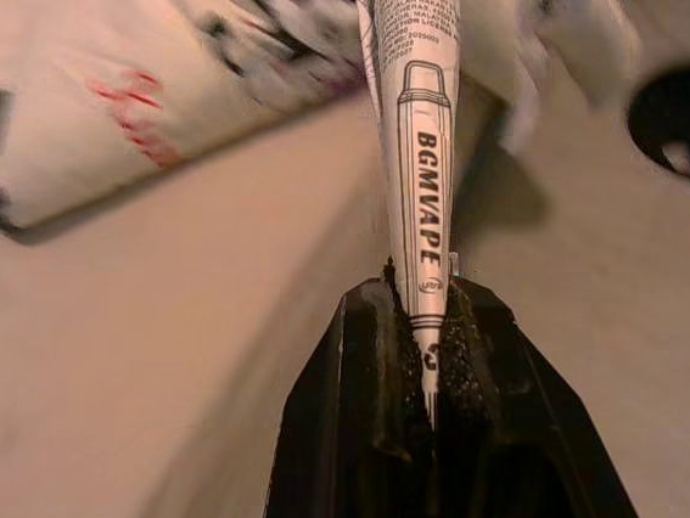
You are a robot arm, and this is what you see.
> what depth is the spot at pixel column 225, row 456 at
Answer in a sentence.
Along the camera's viewing axis, the spot at pixel column 225, row 456 is 39.9cm out.
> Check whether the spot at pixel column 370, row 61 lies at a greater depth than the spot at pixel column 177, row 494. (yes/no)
no
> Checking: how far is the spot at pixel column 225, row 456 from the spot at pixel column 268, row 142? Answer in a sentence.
Going straight from the spot at pixel column 225, row 456 to the spot at pixel column 268, row 142 covers 27.9cm.
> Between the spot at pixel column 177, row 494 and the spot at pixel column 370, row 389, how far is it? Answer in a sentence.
Taking depth into account, the spot at pixel column 370, row 389 and the spot at pixel column 177, row 494 are 36.7cm apart.
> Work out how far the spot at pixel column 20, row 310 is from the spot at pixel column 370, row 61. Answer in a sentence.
Between the spot at pixel column 20, row 310 and the spot at pixel column 370, row 61, the distance is 42.5cm.
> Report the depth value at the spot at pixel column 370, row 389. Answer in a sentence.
The z-distance from the camera to the spot at pixel column 370, row 389 is 6.3cm.
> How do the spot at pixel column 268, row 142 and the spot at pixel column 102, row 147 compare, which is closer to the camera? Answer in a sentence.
Looking at the spot at pixel column 268, row 142 and the spot at pixel column 102, row 147, what sits nearer the lens is the spot at pixel column 102, row 147.
